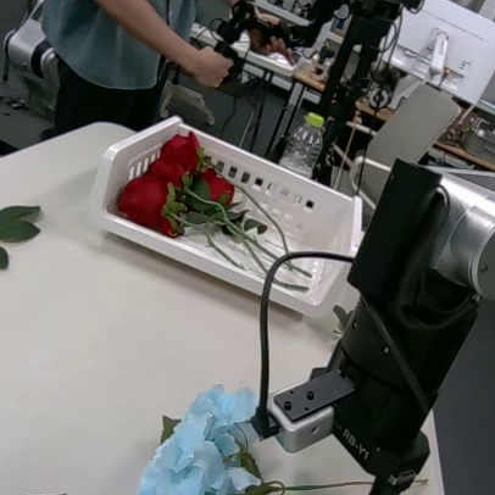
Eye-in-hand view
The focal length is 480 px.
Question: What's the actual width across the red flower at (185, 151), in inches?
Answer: Around 2.2 in.

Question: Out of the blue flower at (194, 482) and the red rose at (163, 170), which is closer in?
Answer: The blue flower.

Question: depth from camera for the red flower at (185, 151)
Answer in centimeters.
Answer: Around 77.5 cm.

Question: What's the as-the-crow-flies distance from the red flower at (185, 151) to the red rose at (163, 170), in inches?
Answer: Around 2.7 in.

